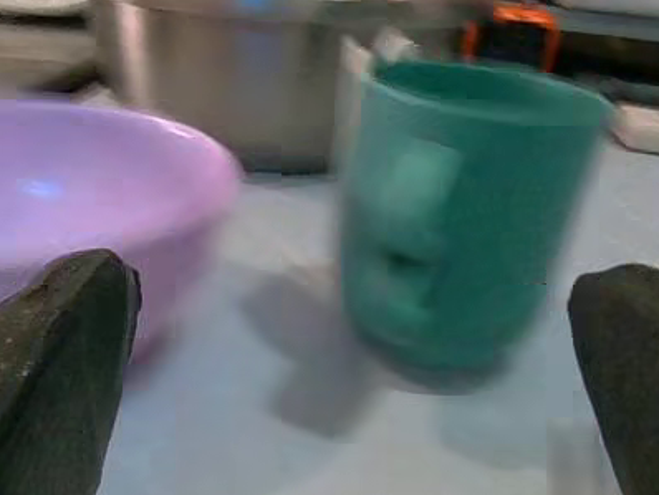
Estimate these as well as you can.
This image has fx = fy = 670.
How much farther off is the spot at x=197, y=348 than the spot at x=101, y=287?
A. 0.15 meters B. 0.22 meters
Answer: A
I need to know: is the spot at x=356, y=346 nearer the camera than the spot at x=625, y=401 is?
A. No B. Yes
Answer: A
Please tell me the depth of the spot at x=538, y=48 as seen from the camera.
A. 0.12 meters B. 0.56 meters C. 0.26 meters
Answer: B
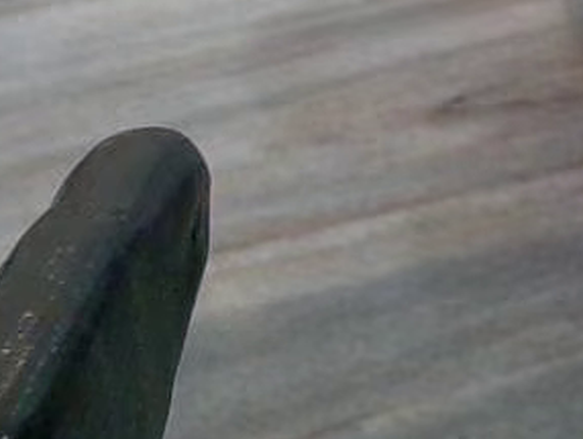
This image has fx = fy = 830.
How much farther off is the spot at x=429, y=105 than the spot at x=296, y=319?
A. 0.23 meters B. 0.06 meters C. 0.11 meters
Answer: B
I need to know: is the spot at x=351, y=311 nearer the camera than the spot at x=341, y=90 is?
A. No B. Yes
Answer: B
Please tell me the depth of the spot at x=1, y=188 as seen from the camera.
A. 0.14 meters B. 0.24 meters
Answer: B
